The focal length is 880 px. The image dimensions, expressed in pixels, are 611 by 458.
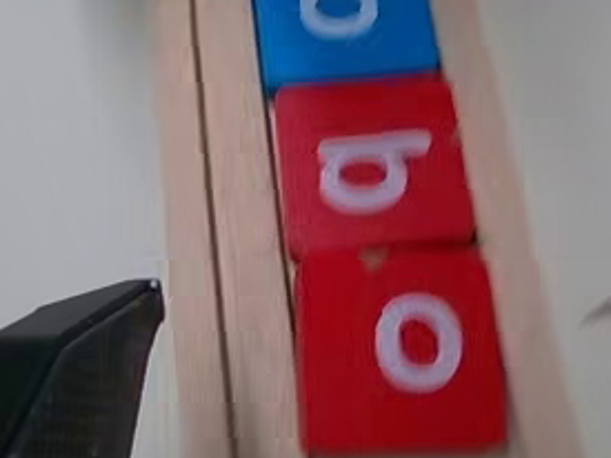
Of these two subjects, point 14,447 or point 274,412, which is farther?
point 274,412

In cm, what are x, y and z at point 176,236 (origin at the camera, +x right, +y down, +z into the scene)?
(-1.9, 0.1, 13.6)

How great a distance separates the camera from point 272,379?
0.125 metres

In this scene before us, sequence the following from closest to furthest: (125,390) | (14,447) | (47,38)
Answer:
(14,447) < (125,390) < (47,38)

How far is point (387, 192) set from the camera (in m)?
0.129

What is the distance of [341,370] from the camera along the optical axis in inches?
4.72

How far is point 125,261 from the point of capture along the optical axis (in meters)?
0.138

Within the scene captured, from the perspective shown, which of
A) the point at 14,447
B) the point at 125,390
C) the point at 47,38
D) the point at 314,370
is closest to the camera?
the point at 14,447

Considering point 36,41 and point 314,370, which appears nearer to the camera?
point 314,370

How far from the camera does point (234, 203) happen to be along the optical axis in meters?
0.135

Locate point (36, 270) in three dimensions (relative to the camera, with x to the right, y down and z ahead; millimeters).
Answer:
(-41, 6, 138)

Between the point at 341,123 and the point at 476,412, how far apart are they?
4.7cm

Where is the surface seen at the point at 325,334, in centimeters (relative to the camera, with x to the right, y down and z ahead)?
(0.3, 1.5, 12.2)

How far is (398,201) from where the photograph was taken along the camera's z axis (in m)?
0.128

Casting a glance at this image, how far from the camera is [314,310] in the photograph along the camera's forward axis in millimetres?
123

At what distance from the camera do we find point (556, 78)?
14.8 cm

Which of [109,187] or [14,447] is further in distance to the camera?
[109,187]

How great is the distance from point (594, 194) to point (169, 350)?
0.234ft

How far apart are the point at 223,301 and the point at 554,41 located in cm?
7.3

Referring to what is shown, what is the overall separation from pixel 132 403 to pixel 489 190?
0.066 meters

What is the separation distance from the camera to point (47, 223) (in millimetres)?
141

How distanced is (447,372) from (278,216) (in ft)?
0.115
